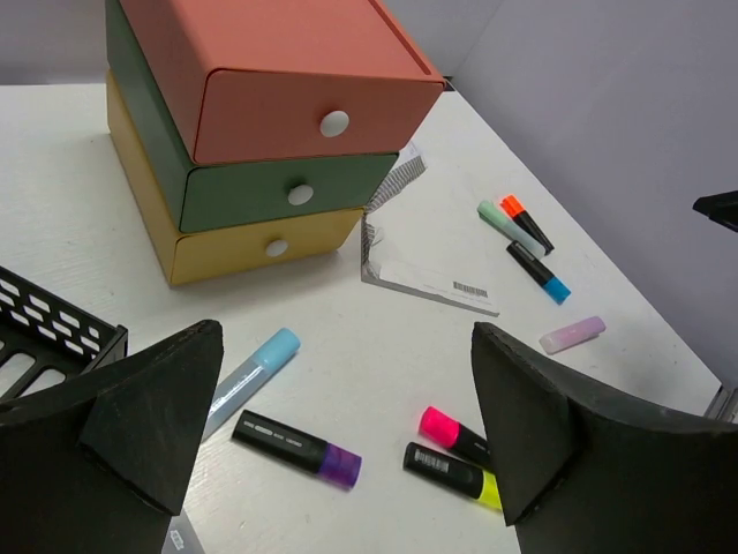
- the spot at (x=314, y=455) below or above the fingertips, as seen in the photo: below
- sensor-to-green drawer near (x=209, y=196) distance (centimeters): 31.9
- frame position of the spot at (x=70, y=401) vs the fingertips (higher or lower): lower
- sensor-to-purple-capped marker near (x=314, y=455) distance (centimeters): 35.4
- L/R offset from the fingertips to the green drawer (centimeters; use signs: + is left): +10.3
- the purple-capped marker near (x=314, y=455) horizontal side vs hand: left
